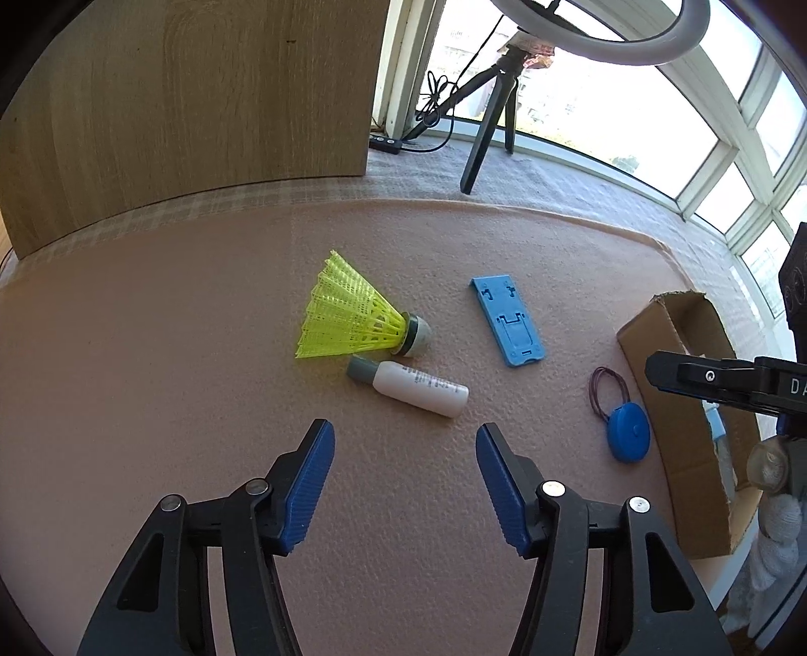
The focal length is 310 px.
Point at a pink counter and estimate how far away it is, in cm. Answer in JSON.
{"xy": [151, 378], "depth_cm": 15.7}
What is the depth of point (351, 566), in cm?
13.5
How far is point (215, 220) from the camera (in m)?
0.23
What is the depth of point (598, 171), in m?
0.47
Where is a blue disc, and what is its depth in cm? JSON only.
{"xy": [628, 438], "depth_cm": 18.7}
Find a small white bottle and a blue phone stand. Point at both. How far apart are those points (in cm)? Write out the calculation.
Small white bottle: pixel (418, 390), depth ≈ 17.4 cm
Blue phone stand: pixel (506, 320), depth ≈ 22.6 cm
Gap across the image ≈ 8.2 cm
Depth gap = 22.6 - 17.4 = 5.2 cm
Straight-line distance = √(gap across the image² + depth gap²) = √(8.2² + 5.2²) = 9.7 cm
